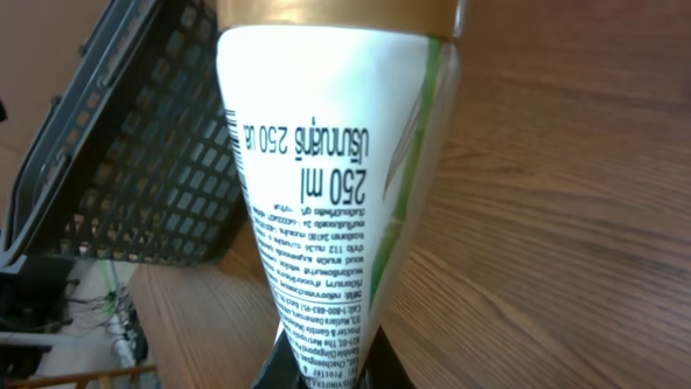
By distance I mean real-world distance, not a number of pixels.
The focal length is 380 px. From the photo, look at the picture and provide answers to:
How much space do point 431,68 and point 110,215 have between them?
20.79 inches

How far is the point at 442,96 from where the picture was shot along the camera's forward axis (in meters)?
0.062

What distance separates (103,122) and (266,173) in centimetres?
44.8

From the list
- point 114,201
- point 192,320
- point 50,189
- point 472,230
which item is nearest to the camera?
point 472,230

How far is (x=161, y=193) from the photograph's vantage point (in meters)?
0.505

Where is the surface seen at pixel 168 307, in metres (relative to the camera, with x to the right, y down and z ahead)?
(-0.331, 0.212, 0.693)

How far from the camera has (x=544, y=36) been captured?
40.9 cm

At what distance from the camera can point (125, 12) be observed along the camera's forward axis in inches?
23.78

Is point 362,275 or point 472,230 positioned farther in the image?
point 472,230

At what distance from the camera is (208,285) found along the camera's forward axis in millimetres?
638

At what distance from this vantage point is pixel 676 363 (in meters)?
0.262

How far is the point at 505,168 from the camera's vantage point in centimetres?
38.3

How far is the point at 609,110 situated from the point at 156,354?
0.750 metres

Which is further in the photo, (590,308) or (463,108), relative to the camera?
(463,108)

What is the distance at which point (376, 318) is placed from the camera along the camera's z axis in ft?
0.235

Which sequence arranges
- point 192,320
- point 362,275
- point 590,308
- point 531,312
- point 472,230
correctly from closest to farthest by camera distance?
point 362,275
point 590,308
point 531,312
point 472,230
point 192,320

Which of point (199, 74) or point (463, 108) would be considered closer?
point (463, 108)

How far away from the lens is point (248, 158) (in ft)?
0.213

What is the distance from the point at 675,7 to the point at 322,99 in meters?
0.433

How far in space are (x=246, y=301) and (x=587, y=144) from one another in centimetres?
46.9

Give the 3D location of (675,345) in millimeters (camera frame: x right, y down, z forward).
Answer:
(225, 103, 265)

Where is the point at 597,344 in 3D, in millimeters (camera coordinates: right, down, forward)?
(190, 113, 290)

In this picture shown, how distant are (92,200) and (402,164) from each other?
19.94 inches
